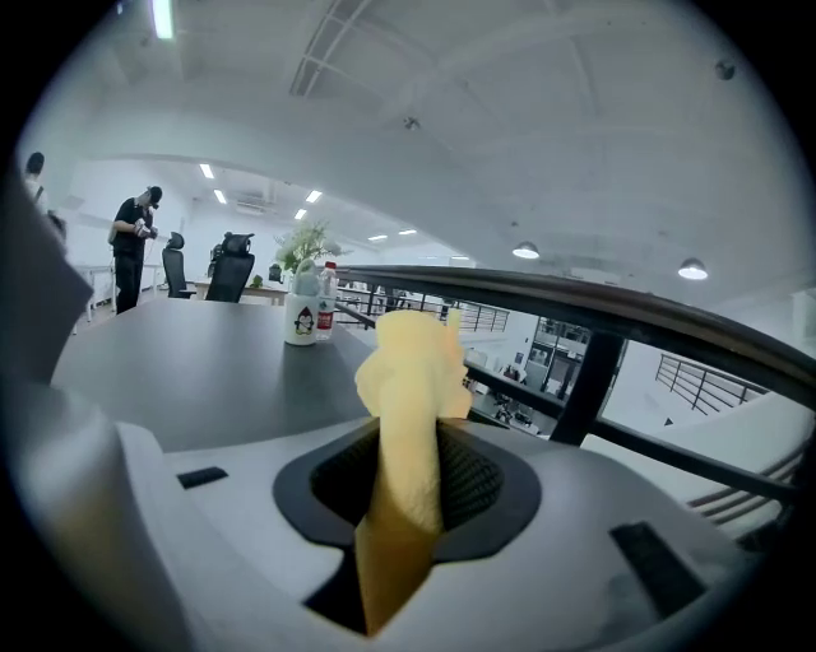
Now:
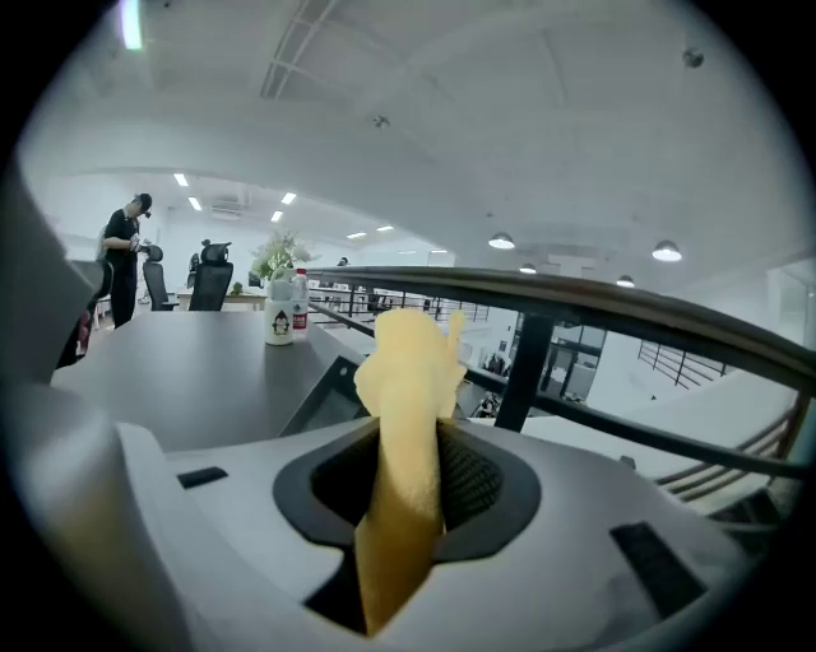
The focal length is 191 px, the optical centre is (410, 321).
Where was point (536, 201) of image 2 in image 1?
[562, 212]
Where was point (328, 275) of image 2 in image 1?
[352, 273]
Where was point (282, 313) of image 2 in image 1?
[306, 310]
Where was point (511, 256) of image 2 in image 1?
[534, 266]
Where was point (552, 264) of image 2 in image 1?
[574, 276]
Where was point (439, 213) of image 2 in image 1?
[463, 219]
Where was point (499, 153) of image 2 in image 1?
[527, 160]
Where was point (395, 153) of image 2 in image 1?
[422, 156]
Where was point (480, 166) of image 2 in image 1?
[507, 173]
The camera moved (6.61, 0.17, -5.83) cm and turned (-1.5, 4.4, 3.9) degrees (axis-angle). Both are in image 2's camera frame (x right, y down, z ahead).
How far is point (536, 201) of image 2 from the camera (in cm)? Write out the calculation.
In image 1: (562, 212)
Lens distortion: too large to triangulate
Depth by eye ≈ 316.1 cm
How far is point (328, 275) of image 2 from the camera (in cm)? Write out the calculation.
In image 1: (352, 273)
Lens distortion: small
With the camera's turn undone = (352, 273) rotated by (1.5, -4.4, -3.9) degrees = (332, 271)
Disparity in x = 332 - 328 = 4 px, too small to triangulate
Depth by eye ≈ 88.7 cm
